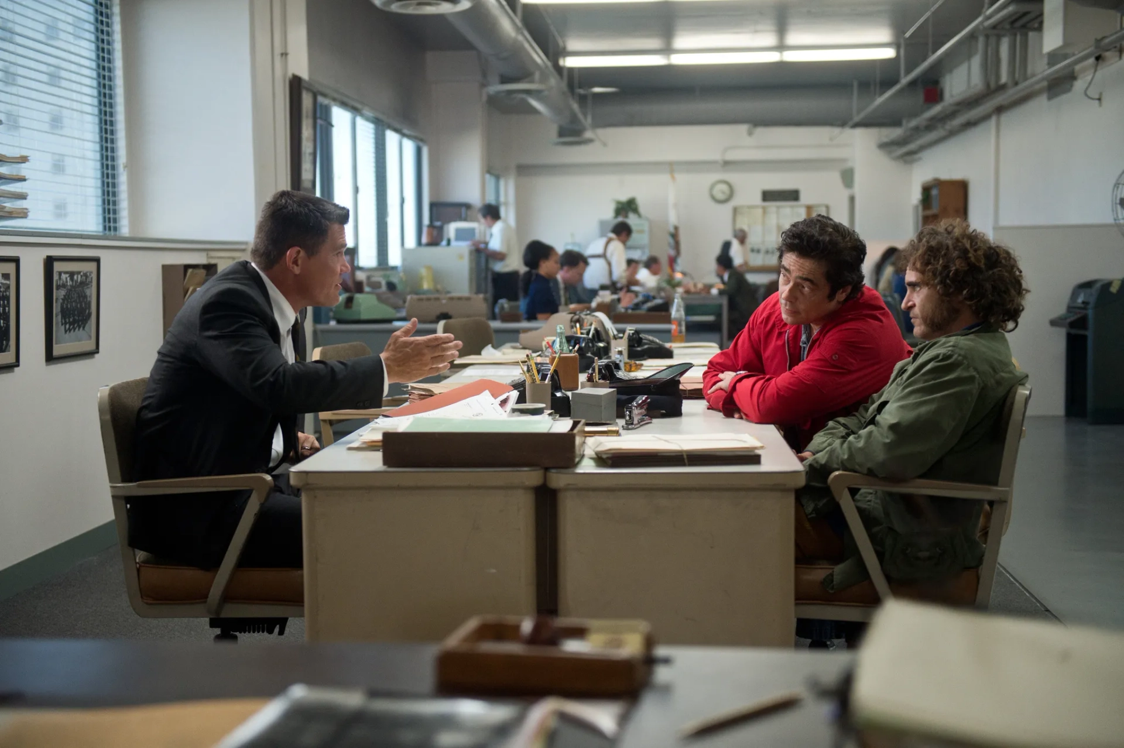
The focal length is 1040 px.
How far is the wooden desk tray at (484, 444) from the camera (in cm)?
198.8
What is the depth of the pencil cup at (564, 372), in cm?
310.7
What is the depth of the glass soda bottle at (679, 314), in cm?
602.0
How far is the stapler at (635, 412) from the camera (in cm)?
258.2
